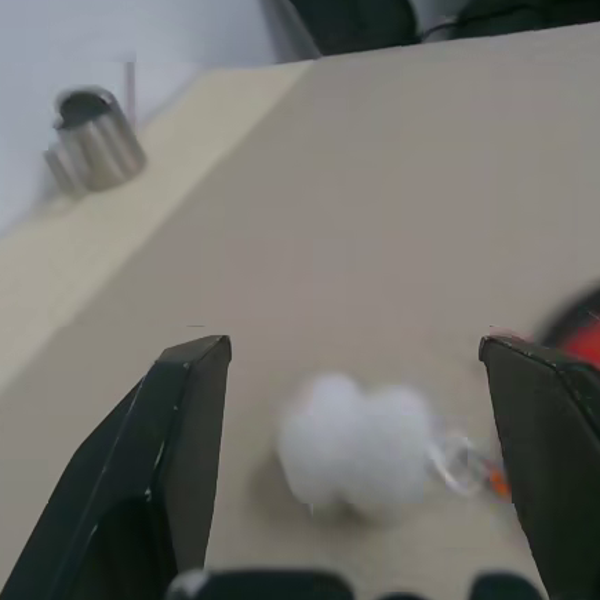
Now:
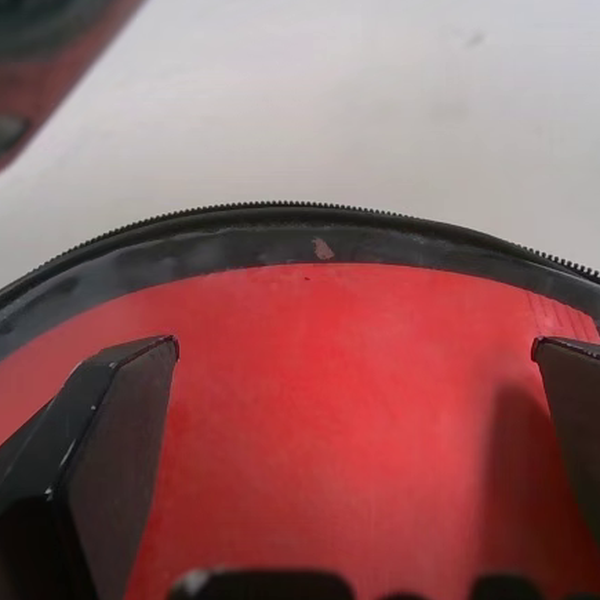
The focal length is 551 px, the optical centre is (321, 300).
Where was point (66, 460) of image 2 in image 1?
on the gripper
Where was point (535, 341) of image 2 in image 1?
on the gripper
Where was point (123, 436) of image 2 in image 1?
on the gripper
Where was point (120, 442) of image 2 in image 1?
on the gripper
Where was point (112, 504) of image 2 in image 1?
on the gripper
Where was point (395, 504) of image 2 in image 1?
out of view
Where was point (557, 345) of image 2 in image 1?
on the gripper
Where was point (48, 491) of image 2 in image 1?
on the gripper
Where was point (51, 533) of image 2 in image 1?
on the gripper
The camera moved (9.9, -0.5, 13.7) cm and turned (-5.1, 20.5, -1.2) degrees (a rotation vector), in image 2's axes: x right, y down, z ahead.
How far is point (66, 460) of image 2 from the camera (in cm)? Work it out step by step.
Same point in image 1: it moves with the camera, so can't triangulate
Depth by eye ≈ 6.1 cm
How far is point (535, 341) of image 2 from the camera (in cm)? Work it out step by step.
Same point in image 1: it moves with the camera, so can't triangulate
Depth by eye ≈ 10.9 cm
